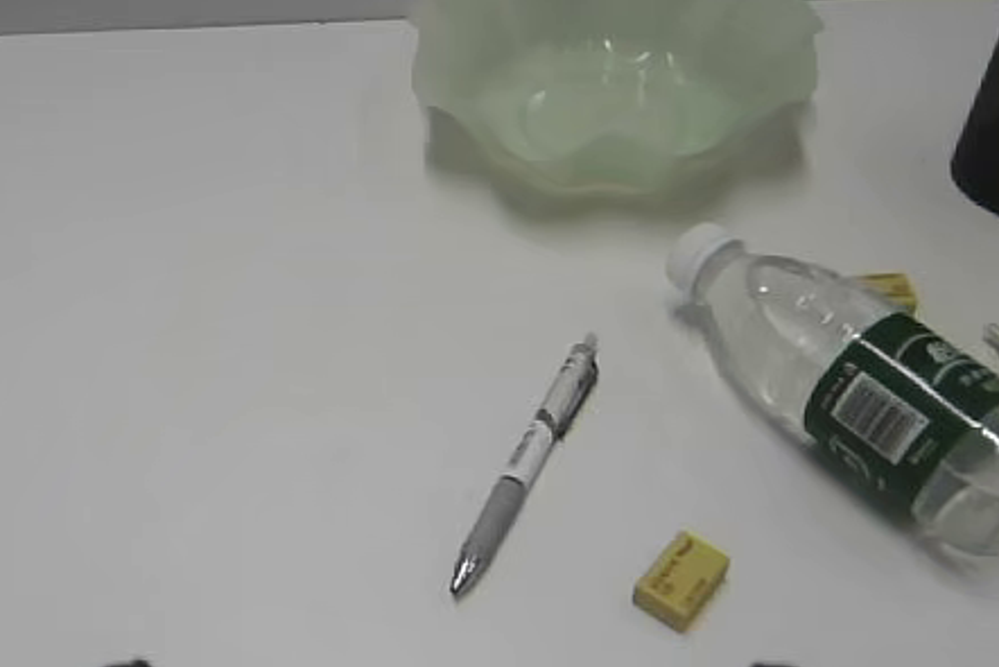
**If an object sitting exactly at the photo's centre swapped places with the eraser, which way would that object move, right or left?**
right

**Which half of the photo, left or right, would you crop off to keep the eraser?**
left

